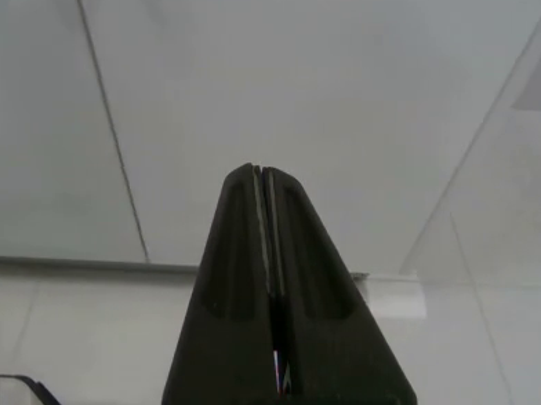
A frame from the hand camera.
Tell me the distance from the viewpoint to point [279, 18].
41.9 centimeters
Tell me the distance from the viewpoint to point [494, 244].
89.5 centimeters
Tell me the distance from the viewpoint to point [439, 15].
42.6 centimeters
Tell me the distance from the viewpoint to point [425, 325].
77.9 centimeters
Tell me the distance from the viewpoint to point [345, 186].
61.1 centimeters
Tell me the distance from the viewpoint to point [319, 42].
44.0 centimeters
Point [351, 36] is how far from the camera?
43.8 centimeters
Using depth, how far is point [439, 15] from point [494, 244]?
59.5 centimeters
